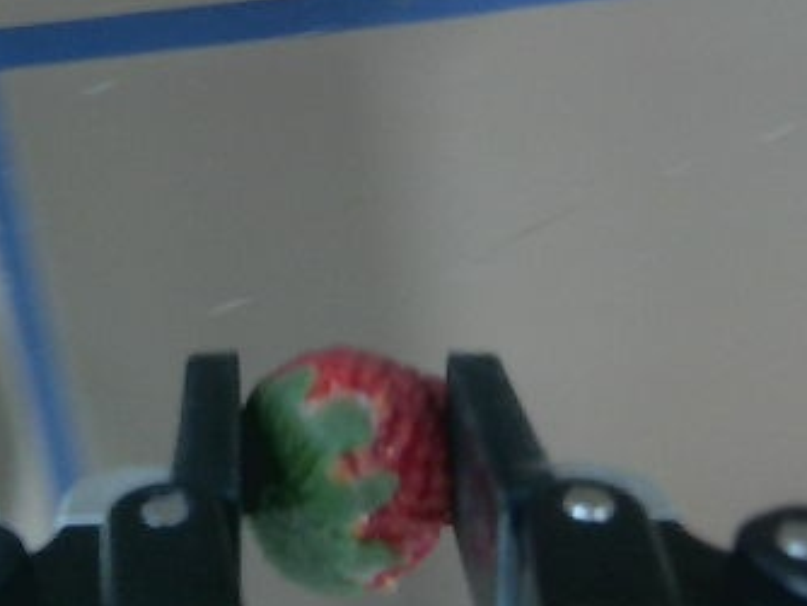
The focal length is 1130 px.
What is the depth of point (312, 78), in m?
0.258
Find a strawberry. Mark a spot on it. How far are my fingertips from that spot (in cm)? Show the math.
Where the fingertips would meet: pixel (347, 423), depth ≈ 15.9 cm
Strawberry: pixel (346, 423), depth ≈ 14.2 cm
Ahead = object depth - fingertip depth = 14.2 - 15.9 = -1.7 cm
Right of the fingertips ≈ -0.1 cm
Down from the fingertips ≈ -0.4 cm
Straight-line distance = √(ahead² + right² + down²) = √((-1.7)² + (-0.1)² + (-0.4)²) = 1.7 cm
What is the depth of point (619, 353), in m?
0.294
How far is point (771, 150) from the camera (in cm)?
27.5
